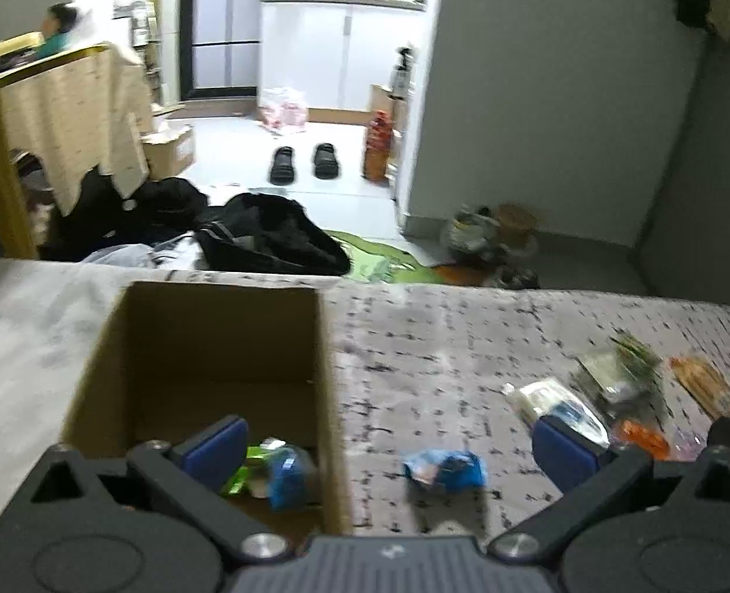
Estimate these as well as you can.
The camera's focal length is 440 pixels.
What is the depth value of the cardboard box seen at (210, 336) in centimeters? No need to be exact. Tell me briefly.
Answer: The cardboard box seen at (210, 336) sits 32 cm from the camera.
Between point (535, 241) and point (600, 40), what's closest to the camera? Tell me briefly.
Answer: Of point (535, 241) and point (600, 40), the lower depth value goes to point (600, 40).
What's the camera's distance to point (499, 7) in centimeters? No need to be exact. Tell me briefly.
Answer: The depth of point (499, 7) is 99 cm.
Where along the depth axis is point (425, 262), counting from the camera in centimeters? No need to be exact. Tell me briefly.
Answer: The distance from the camera to point (425, 262) is 134 cm.
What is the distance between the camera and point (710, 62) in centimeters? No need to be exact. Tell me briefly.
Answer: The z-distance from the camera to point (710, 62) is 94 cm.
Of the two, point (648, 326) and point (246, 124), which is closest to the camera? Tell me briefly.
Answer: Of point (648, 326) and point (246, 124), the camera is closer to point (648, 326).
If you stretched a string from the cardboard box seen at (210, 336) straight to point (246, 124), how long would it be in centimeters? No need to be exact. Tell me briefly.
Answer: Straight-line distance, the cardboard box seen at (210, 336) to point (246, 124): 233 cm.
